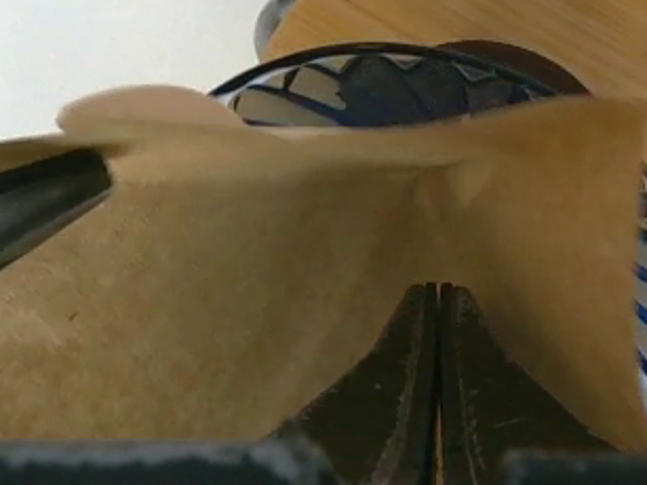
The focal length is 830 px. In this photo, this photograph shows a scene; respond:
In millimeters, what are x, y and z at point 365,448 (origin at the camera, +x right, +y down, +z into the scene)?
(4, 19, 78)

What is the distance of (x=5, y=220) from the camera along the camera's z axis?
3.38 inches

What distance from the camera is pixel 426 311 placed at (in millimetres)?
125

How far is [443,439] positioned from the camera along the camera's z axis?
81mm

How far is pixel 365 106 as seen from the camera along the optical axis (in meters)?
0.157

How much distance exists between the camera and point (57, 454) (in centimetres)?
3.6

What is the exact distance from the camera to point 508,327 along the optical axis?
0.123 metres

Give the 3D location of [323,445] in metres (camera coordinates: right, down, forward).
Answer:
(0.000, 0.019, 0.079)

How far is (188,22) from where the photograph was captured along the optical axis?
0.321m

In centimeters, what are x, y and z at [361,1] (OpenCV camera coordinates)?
(0.9, -5.6, 19.1)

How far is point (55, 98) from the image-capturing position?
13.93 inches

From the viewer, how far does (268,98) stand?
0.158 meters
